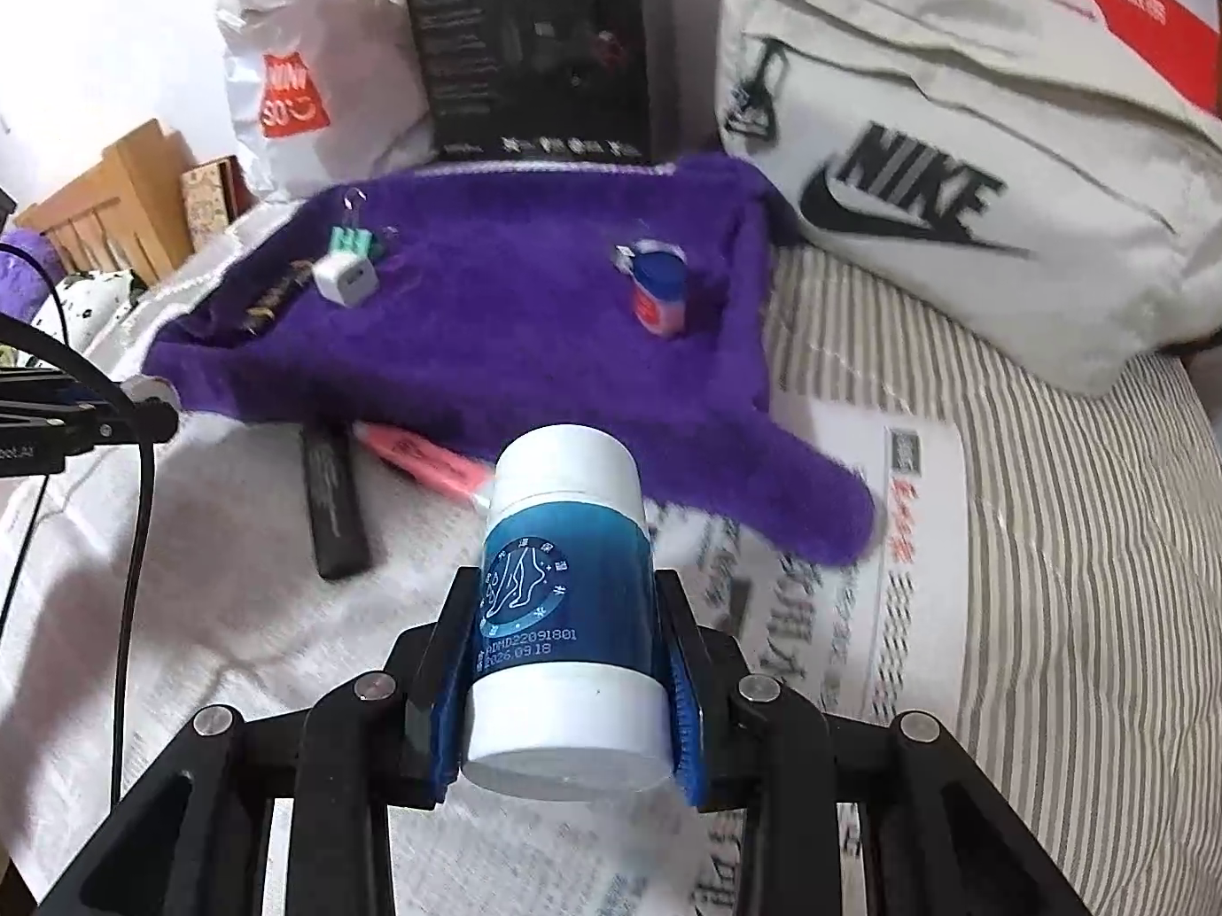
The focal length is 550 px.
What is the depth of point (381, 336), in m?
0.28
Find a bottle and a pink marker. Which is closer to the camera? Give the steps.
Bottle: at (568, 703), depth ≈ 7.5 cm
Pink marker: at (446, 471), depth ≈ 20.5 cm
Comparison: 7.5 < 20.5
Answer: bottle
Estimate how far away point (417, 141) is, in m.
0.46
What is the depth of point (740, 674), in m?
0.08
